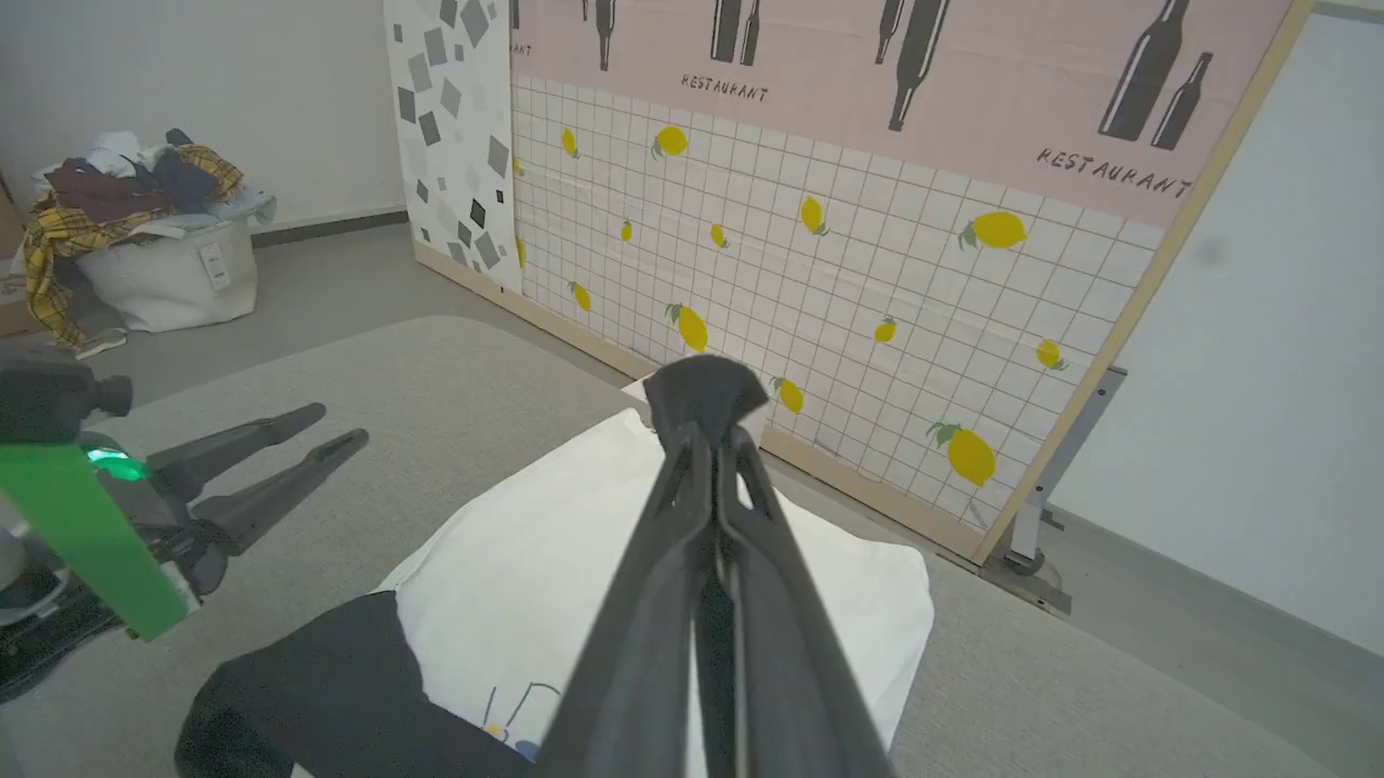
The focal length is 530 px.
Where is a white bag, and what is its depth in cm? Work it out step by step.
Position in the image: (180, 284)
Edge pixels: (161, 238), (180, 328)
Span in the image = √((180 - 161)² + (328 - 238)²) = 92 px
Physical span ≈ 21.8 cm
Depth = focal length × physical span / span in the image = 530 × 21.8 / 92 = 125.6 cm
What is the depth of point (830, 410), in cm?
97.6
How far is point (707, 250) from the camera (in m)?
1.009
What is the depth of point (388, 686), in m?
0.295
